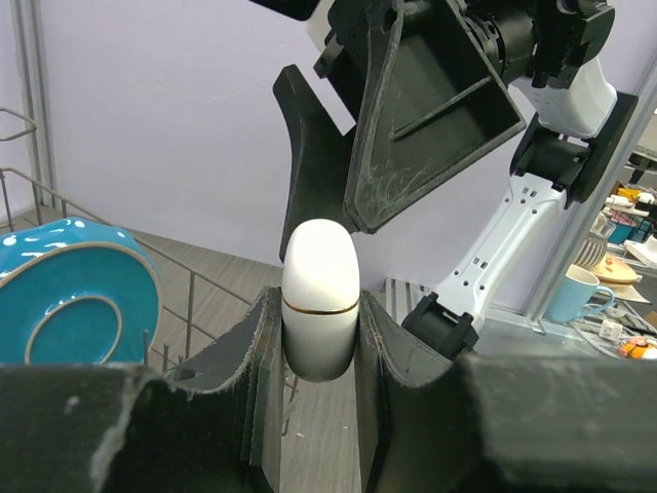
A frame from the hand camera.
### Could you figure out which of pixel 245,113 and pixel 44,305 is farther away?
Pixel 245,113 is more distant.

### Which is the far one, pixel 271,127 or pixel 572,100?
Pixel 271,127, I'd say.

### How far away from the viewer does pixel 314,169 sit, in centimeters?
Pixel 314,169 sits about 21.6 cm away.

### If I'm looking through this camera, how far away is pixel 319,131, in centimeters?
That's 22.3 cm.

